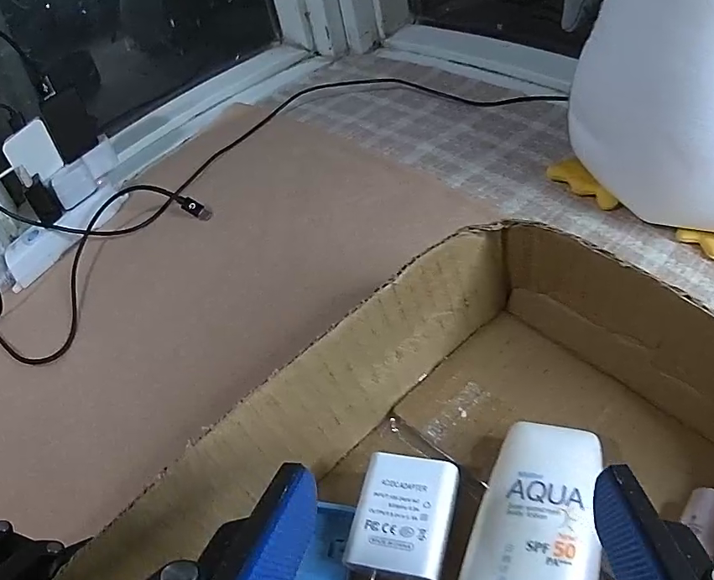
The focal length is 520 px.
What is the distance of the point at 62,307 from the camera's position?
1.189 feet

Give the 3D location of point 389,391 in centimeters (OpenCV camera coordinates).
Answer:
(1.4, 4.5, 22.5)

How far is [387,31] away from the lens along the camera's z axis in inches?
21.53

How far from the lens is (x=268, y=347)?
0.282 m

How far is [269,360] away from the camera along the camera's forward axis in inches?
10.84

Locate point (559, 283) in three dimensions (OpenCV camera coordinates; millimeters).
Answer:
(89, -4, 218)

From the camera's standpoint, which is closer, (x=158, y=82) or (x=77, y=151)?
(x=77, y=151)

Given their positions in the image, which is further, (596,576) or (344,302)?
(344,302)

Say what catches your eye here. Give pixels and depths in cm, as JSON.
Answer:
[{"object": "pale checked cloth", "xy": [500, 124], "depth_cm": 39.4}, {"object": "power strip", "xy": [48, 233], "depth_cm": 40.3}]

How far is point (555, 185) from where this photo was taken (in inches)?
12.90

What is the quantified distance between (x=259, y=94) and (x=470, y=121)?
0.816ft

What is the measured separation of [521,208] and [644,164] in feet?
0.285

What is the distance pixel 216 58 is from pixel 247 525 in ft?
1.868

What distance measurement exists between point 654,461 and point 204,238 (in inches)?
12.60

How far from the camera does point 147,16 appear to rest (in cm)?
46.3

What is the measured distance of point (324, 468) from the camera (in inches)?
8.50

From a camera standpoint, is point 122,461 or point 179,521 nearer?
point 179,521

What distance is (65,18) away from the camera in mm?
397
